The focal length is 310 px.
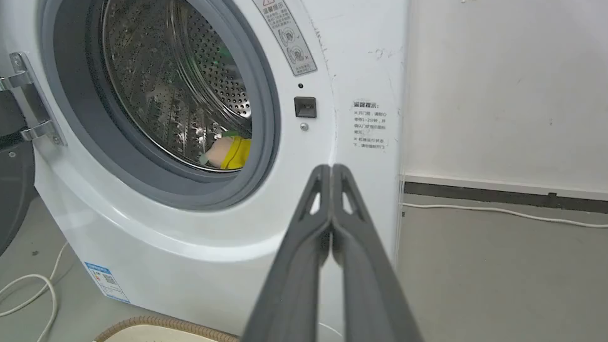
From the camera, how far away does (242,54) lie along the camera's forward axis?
0.986 ft

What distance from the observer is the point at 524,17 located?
1.970 ft

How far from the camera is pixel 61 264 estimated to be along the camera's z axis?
0.848 metres

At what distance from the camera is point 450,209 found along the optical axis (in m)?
0.840

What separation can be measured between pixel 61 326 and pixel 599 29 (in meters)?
1.303

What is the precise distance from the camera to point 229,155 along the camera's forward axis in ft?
1.916

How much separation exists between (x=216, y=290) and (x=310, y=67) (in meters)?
0.407

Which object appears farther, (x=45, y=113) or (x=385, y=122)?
(x=45, y=113)

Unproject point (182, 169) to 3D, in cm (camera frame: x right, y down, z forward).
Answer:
(-20.6, -0.3, 53.3)

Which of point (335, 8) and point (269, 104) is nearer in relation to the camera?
point (335, 8)

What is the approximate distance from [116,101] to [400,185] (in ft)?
1.524

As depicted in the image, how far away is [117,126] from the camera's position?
1.662ft

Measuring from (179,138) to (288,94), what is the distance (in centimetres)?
33.9

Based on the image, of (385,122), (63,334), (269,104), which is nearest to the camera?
(385,122)

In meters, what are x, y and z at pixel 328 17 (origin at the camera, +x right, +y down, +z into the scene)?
(0.020, -0.125, 0.242)

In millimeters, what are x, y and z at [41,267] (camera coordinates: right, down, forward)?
(-698, 258, 848)

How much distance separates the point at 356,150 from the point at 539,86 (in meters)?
0.631

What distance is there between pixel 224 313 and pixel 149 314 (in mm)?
229

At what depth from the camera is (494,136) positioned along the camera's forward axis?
2.451 ft

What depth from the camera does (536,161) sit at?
0.738 meters

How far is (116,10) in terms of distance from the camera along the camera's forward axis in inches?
17.20

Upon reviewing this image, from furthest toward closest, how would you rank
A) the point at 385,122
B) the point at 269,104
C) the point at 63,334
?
the point at 63,334 > the point at 269,104 > the point at 385,122
